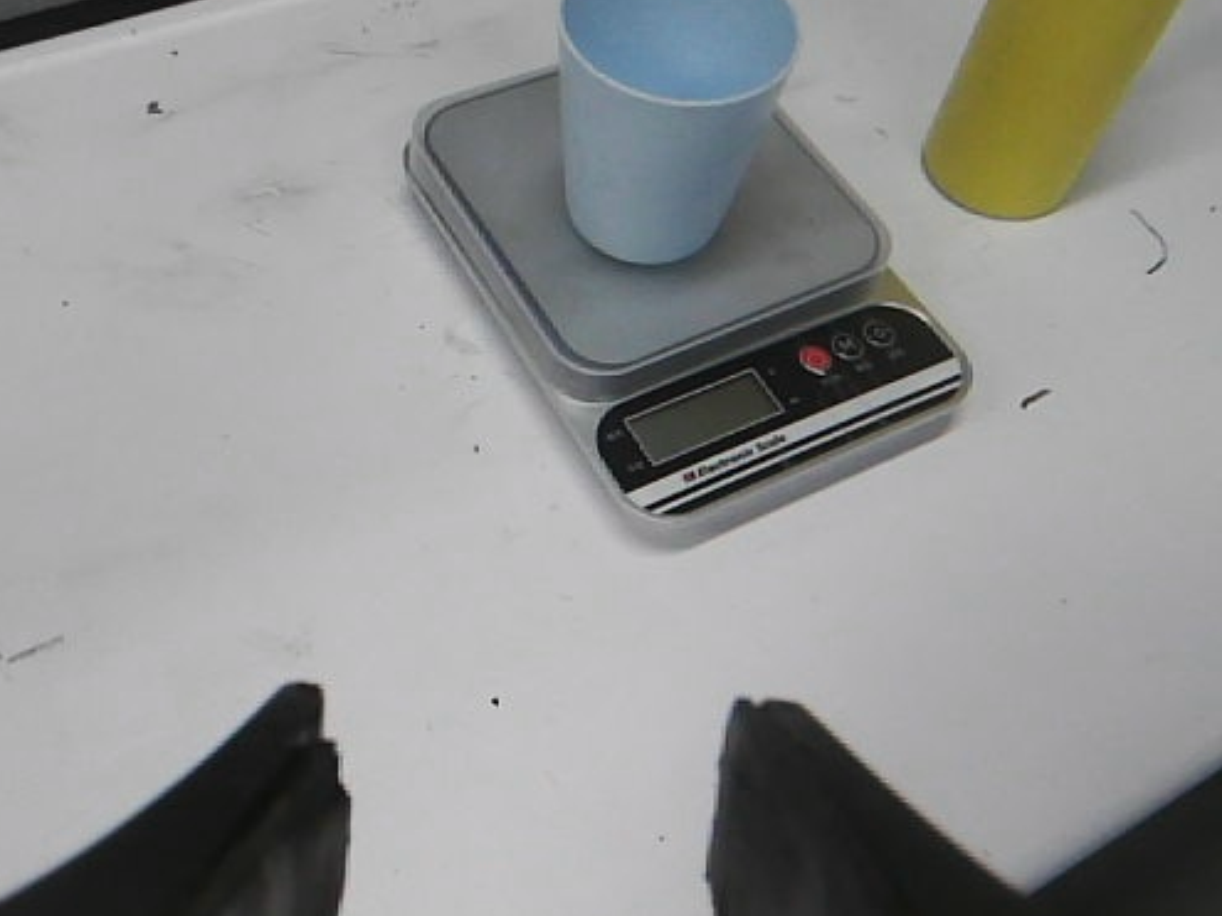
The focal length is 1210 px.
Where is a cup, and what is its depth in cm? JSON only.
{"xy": [677, 48], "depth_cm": 40.9}
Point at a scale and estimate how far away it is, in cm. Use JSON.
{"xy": [731, 378], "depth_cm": 42.9}
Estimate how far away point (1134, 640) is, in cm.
40.8
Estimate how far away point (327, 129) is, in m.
0.511
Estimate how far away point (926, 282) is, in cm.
49.1
